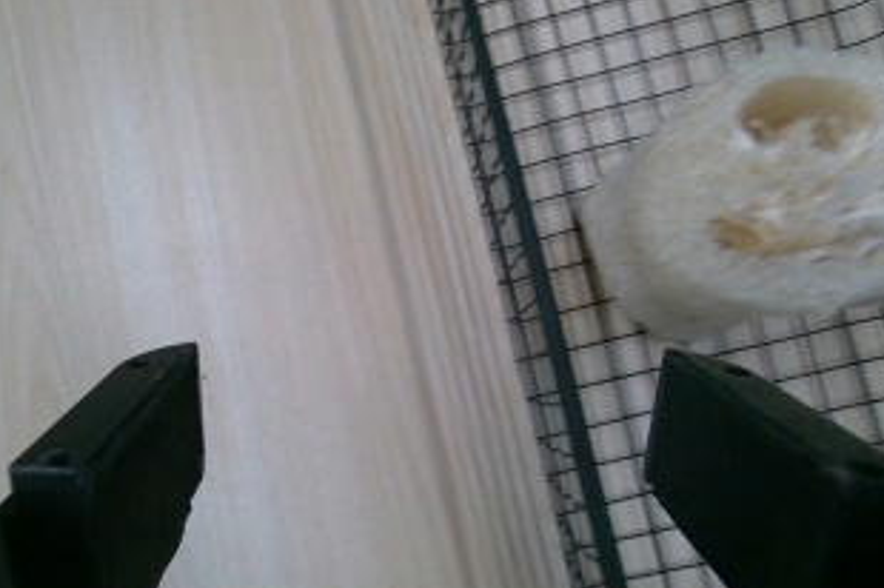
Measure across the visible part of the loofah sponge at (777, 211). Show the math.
Physical span ≈ 5.8 cm
Endpoints: (740, 65), (804, 313)
Span in the image = √((804 − 740)² + (313 − 65)²) = 256 px
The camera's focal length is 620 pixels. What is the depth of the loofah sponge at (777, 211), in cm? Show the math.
Depth = focal length × physical span ÷ span in the image = 620 × 5.8 ÷ 256 = 14.0 cm
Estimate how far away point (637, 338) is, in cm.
20.8
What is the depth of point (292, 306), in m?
0.223
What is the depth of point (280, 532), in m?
0.216
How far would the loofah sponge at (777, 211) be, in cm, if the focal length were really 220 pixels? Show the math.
Depth = focal length × physical span ÷ span in the image = 220 × 5.8 ÷ 256 = 5.0 cm
